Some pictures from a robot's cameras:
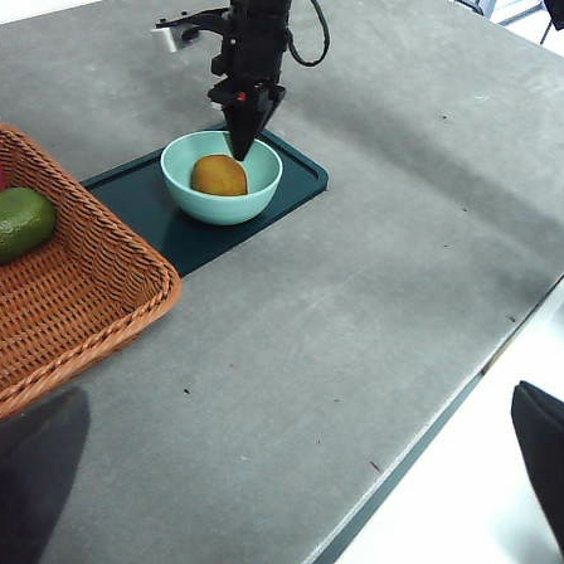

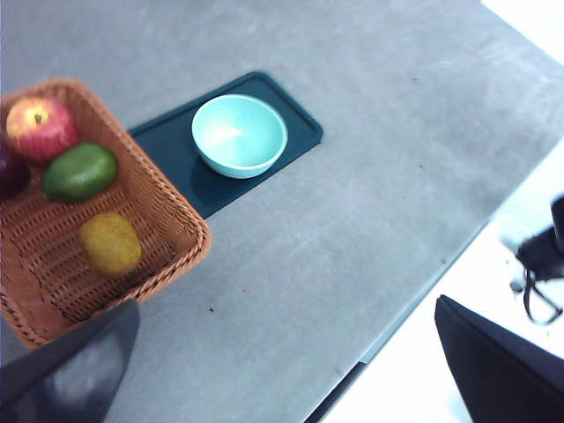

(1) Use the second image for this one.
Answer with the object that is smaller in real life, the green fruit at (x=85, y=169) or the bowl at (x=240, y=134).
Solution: the green fruit
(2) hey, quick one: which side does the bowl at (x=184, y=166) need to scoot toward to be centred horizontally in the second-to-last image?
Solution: right
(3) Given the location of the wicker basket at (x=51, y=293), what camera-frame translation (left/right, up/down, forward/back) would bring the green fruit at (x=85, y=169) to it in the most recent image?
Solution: 2.4 cm to the left, 13.1 cm down, 2.2 cm back
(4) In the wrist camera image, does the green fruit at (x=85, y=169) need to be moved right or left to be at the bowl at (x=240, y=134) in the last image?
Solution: right
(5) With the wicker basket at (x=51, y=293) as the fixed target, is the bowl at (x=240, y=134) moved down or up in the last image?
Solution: down
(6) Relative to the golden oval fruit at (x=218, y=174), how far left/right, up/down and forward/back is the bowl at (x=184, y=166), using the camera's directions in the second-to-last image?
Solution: 4.0 cm to the left, 1.2 cm up, 2.9 cm forward
